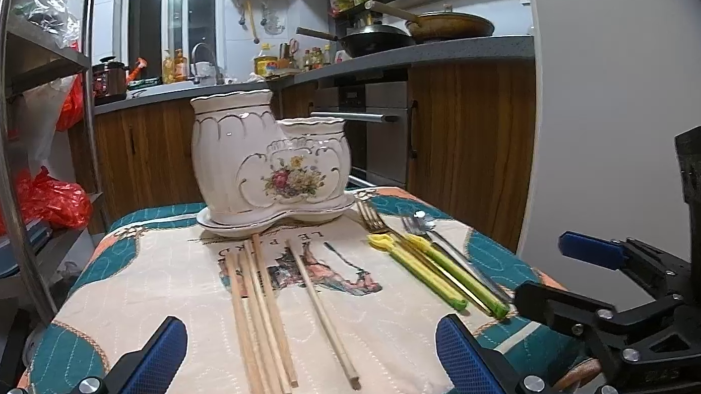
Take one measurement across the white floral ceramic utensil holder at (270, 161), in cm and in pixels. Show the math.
Actual size: about 16.7 cm
Opposite edges: (193, 169), (349, 148)
Size in pixels = sqrt((349 - 193)^2 + (169 - 148)^2) = 157 px
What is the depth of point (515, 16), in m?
0.745
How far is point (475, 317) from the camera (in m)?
0.187
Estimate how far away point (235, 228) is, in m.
0.300
